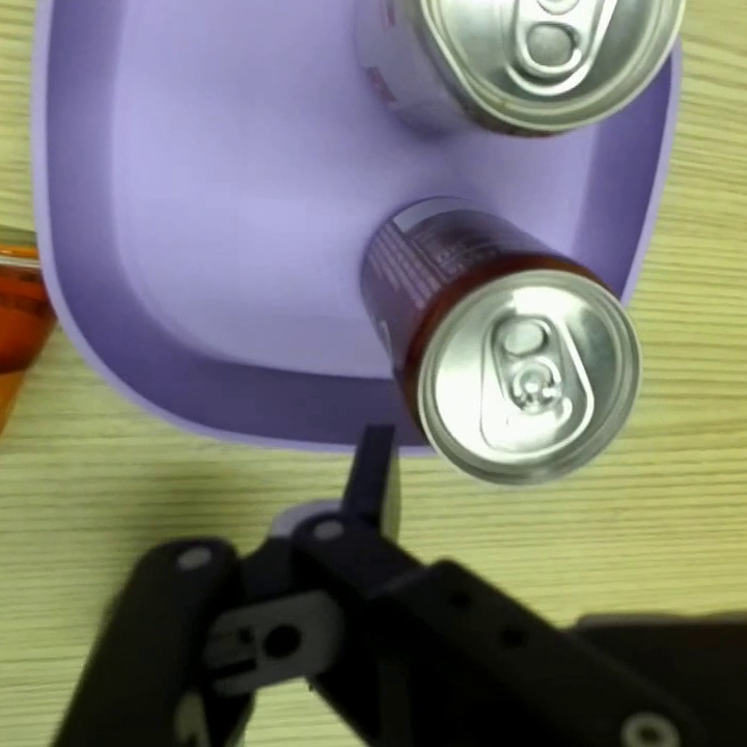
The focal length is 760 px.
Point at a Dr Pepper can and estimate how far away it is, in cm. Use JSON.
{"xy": [502, 325], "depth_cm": 16.8}
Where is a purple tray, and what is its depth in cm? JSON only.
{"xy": [230, 162], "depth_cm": 24.1}
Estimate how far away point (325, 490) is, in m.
0.291
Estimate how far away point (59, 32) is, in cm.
20.1
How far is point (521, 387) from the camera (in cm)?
17.4
